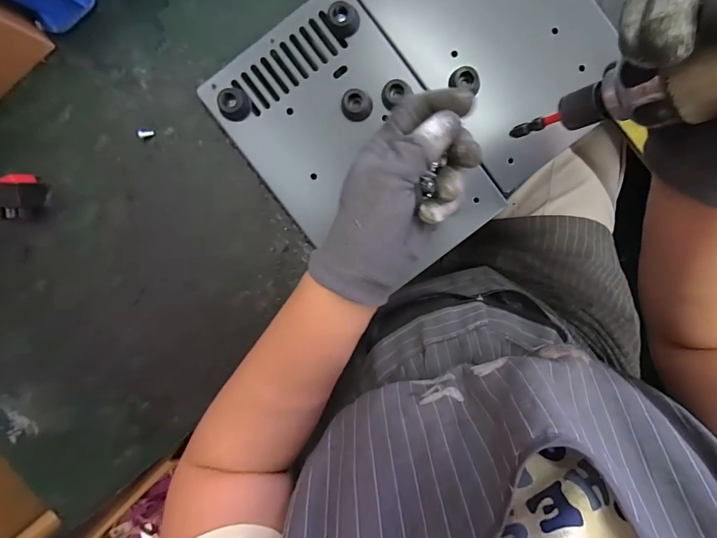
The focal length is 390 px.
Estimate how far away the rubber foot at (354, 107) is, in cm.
31.5
